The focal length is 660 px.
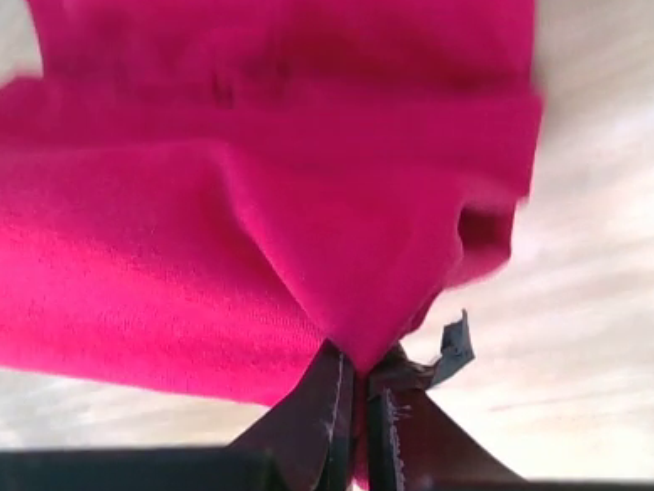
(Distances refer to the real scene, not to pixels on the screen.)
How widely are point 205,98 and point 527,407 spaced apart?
0.183 m

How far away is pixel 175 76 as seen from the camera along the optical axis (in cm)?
25.2

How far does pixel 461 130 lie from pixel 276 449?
13.7 centimetres

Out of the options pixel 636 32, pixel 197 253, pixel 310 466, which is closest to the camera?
pixel 310 466

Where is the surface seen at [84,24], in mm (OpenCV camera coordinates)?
(-94, -86, 266)

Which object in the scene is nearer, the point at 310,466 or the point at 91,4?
the point at 310,466

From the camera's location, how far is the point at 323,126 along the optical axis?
0.692 ft

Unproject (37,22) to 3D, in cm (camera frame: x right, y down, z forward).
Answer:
(-11.9, -9.2, 28.2)

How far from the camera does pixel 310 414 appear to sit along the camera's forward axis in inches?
3.74

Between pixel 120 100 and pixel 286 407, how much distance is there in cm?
19.5

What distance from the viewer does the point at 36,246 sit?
16.3 cm

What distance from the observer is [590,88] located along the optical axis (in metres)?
0.197

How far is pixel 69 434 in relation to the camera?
521 millimetres

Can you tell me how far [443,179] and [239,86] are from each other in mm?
94

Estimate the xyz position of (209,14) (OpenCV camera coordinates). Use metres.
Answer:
(-0.041, -0.081, 0.238)

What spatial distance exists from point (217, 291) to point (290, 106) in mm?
95

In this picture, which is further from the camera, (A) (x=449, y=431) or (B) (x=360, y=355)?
(B) (x=360, y=355)

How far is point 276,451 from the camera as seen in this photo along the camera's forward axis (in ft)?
0.267

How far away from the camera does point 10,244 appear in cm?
16.5

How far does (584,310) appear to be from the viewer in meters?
0.238

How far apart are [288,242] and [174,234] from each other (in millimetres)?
31

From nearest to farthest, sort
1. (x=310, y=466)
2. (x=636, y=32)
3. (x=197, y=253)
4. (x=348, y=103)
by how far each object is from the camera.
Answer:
(x=310, y=466) < (x=197, y=253) < (x=636, y=32) < (x=348, y=103)

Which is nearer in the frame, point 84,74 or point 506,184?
point 506,184
